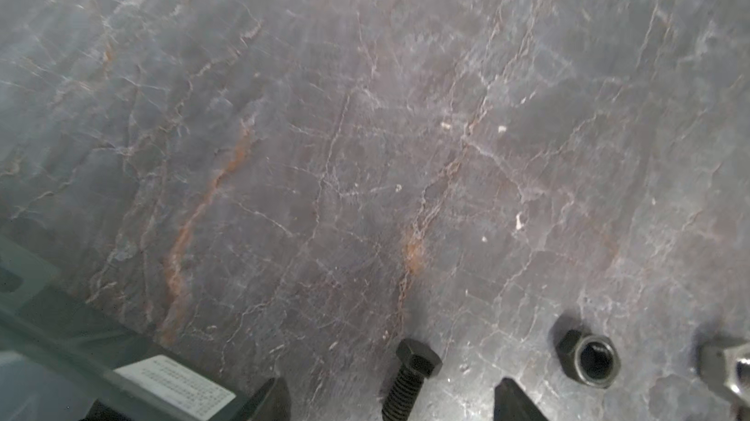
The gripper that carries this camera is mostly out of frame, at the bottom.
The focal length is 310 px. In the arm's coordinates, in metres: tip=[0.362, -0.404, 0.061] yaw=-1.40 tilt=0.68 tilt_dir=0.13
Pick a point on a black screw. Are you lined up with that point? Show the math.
Black screw: at (407, 386)
Where the gripper would land if lowered straight down: (382, 365)
Error right in the picture ≈ 0.009 m
Error up in the picture ≈ -0.005 m
Picture right, in the arm's axes = (cos(yaw), sin(yaw)) = (cos(-1.40), sin(-1.40)) = (0.170, -0.985)
Picture up, in the arm's axes = (-sin(yaw), cos(yaw)) = (0.985, 0.170)
Move = error right × picture right + error up × picture up = 0.009 × (0.170, -0.985) + (-0.005) × (0.985, 0.170) = (-0.003, -0.010) m
Target = tip + move = (0.362, -0.404) + (-0.003, -0.010) = (0.359, -0.414) m
Distance to move = √((-0.003)² + (-0.010)²) = 0.010 m
Lined up (within 0.02 m)? 0.010 < 0.02, so yes
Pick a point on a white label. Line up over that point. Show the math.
White label: at (174, 386)
Where the gripper would land if lowered straight down: (382, 365)
Error right in the picture ≈ -0.074 m
Error up in the picture ≈ 0.001 m
Picture right, in the arm's axes = (cos(yaw), sin(yaw)) = (cos(-1.40), sin(-1.40)) = (0.170, -0.985)
Picture up, in the arm's axes = (-sin(yaw), cos(yaw)) = (0.985, 0.170)
Move = error right × picture right + error up × picture up = -0.074 × (0.170, -0.985) + 0.001 × (0.985, 0.170) = (-0.012, 0.073) m
Target = tip + move = (0.362, -0.404) + (-0.012, 0.073) = (0.350, -0.331) m
Distance to move = √((-0.012)² + 0.073²) = 0.074 m
Lined up already (within 0.02 m)? 0.074 ≥ 0.02, so no
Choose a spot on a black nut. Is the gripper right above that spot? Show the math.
Black nut: at (589, 359)
Where the gripper would land if lowered straight down: (382, 365)
Error right in the picture ≈ 0.092 m
Error up in the picture ≈ 0.002 m
Picture right, in the arm's axes = (cos(yaw), sin(yaw)) = (cos(-1.40), sin(-1.40)) = (0.170, -0.985)
Picture up, in the arm's axes = (-sin(yaw), cos(yaw)) = (0.985, 0.170)
Move = error right × picture right + error up × picture up = 0.092 × (0.170, -0.985) + 0.002 × (0.985, 0.170) = (0.018, -0.090) m
Target = tip + move = (0.362, -0.404) + (0.018, -0.090) = (0.380, -0.494) m
Distance to move = √(0.018² + (-0.090)²) = 0.092 m
Lined up (within 0.02 m)? 0.092 ≥ 0.02, so no
